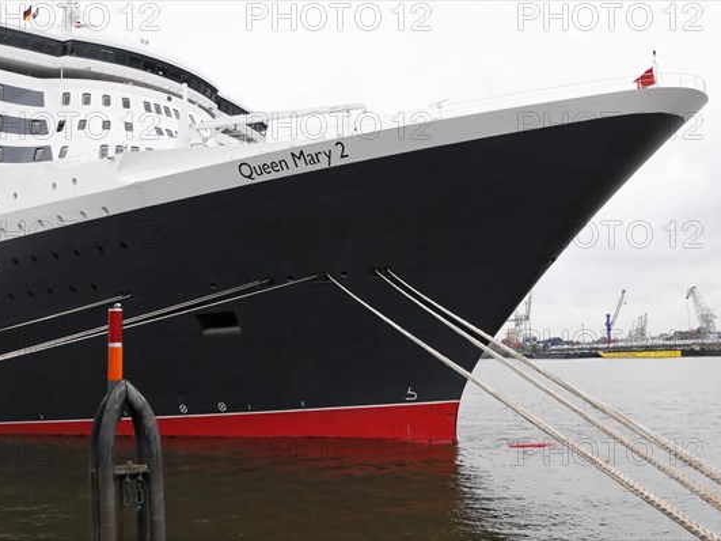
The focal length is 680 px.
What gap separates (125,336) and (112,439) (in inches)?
333

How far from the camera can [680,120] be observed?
33.1 feet

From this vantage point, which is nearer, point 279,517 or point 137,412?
point 137,412

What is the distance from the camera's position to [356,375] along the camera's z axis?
12053 millimetres

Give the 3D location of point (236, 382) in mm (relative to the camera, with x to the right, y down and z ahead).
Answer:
(-2281, 2071, 12629)

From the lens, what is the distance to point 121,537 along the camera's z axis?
16.7ft

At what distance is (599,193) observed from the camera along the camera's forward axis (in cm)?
1084

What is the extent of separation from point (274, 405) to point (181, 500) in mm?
3041

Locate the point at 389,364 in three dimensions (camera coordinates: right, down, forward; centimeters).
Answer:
(50, 166, 1197)

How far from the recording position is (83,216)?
12303 mm

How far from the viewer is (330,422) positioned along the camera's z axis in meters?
12.3

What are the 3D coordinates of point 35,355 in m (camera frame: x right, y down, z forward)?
(-6.55, 1.71, 13.90)

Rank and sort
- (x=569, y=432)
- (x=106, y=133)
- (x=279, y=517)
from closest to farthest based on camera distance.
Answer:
(x=279, y=517)
(x=106, y=133)
(x=569, y=432)

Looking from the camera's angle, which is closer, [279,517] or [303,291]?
[279,517]

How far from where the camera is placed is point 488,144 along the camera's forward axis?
10303 mm

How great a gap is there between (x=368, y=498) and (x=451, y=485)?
1478 millimetres

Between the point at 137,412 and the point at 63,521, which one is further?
the point at 63,521

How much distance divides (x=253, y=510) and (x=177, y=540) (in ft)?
4.67

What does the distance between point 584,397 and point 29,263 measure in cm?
1081

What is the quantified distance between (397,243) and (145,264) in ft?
14.8

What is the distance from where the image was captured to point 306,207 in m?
11.2

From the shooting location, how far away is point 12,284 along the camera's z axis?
1361 centimetres

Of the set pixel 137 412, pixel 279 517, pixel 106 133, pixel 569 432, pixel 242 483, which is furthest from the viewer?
pixel 569 432
